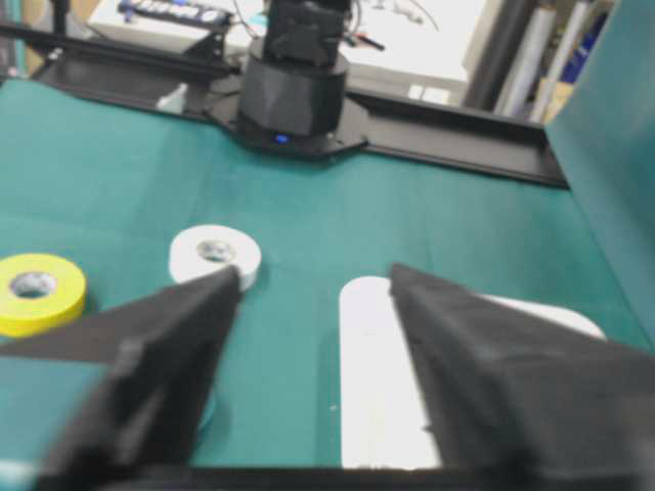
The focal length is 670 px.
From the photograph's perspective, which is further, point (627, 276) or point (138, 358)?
point (627, 276)

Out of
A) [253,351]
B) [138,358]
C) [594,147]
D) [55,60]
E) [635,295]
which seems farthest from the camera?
[55,60]

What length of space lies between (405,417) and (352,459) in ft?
0.32

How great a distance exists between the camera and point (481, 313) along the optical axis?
0.363 feet

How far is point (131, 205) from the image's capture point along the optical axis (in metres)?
0.64

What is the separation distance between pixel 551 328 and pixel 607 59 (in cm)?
77.1

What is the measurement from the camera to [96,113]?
0.77 m

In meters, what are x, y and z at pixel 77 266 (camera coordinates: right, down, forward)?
(-0.204, 0.009, 0.549)

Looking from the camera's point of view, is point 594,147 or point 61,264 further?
point 594,147

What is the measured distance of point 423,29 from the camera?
1.57 m

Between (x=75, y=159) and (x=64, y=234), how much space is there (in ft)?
0.43

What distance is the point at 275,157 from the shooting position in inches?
30.47

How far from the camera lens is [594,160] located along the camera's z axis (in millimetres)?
772

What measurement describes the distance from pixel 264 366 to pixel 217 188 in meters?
0.25

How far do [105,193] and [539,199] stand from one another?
0.51 metres

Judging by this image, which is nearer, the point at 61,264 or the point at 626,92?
the point at 61,264

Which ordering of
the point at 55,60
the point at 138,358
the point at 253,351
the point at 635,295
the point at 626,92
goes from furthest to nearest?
the point at 55,60 → the point at 626,92 → the point at 635,295 → the point at 253,351 → the point at 138,358

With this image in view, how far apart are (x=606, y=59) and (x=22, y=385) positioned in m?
0.82

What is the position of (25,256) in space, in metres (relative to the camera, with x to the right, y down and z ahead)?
(-0.235, 0.001, 0.523)

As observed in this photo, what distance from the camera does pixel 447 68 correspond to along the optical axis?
4.547 ft

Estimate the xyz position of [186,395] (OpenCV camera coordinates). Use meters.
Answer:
(-0.026, 0.026, 0.125)

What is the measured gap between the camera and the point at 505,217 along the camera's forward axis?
0.77 metres

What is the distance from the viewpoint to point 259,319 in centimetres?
54.3
